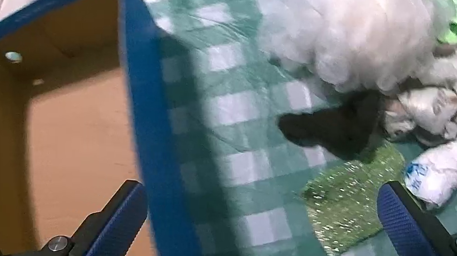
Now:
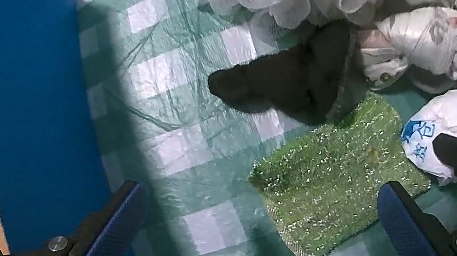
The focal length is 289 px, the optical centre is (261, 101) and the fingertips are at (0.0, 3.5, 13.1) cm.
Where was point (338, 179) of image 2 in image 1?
[360, 198]
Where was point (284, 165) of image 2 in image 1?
[327, 184]
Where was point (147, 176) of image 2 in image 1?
[219, 183]
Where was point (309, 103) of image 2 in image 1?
[348, 145]
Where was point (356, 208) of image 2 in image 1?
[370, 219]
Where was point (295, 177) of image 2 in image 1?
[332, 194]
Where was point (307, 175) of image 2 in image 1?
[340, 193]
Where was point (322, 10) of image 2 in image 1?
[365, 84]
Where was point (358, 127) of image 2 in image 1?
[377, 164]
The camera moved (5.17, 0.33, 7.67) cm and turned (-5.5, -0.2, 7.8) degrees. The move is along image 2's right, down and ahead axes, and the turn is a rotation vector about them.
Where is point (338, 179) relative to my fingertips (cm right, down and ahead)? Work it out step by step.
Same point in image 1: (360, 198)
Lens distortion: too large to triangulate
Depth by eye ≈ 16.9 cm
Right of the camera ≈ 4.8 cm
Down from the camera ≈ 4.9 cm
From the fingertips = (right, down, depth) − fingertips = (4.8, 4.9, 16.9) − (0.0, 3.5, 13.1) = (4.8, 1.4, 3.8) cm
Would the fingertips close on that exact spot? no
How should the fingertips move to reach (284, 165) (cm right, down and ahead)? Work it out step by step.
Same point in image 1: (327, 184)
Lens distortion: too large to triangulate
Depth by eye ≈ 16.7 cm
Right of the camera = (x − centre x) × depth / focal length = (284 − 261) × 16.7 / 289 = 1.3 cm
Down from the camera = (y − centre y) × depth / focal length = (165 − 101) × 16.7 / 289 = 3.7 cm
From the fingertips = (right, down, depth) − fingertips = (1.3, 3.7, 16.7) − (0.0, 3.5, 13.1) = (1.3, 0.2, 3.6) cm
Would the fingertips close on that exact spot? no
